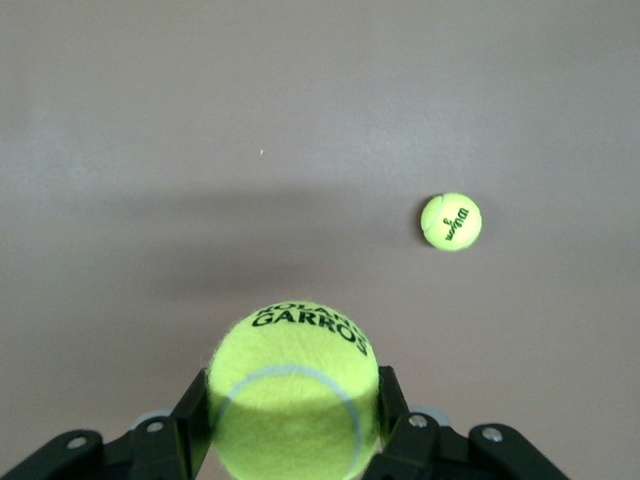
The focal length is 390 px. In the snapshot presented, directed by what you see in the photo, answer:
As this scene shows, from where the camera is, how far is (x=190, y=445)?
11.9 cm

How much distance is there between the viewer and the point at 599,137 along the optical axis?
469mm

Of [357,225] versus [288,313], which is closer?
[288,313]

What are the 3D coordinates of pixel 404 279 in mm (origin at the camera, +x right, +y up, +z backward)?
(107, -49, -505)

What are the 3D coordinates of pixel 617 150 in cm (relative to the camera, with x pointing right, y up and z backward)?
(36.3, 11.2, -47.1)

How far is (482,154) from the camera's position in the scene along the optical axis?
47.6 cm

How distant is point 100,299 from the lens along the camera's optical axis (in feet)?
1.701

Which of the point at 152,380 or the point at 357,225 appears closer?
the point at 357,225

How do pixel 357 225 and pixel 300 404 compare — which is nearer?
pixel 300 404

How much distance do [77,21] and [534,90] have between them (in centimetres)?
55.5

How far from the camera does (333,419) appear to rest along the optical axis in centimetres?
11.8

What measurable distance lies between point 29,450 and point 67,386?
0.121 meters

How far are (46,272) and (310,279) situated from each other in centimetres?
35.4

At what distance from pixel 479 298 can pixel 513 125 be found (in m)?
0.222

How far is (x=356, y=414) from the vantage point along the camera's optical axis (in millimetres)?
121

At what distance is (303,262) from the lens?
1.653 feet

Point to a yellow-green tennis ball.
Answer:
(292, 384)

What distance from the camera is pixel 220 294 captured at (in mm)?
514
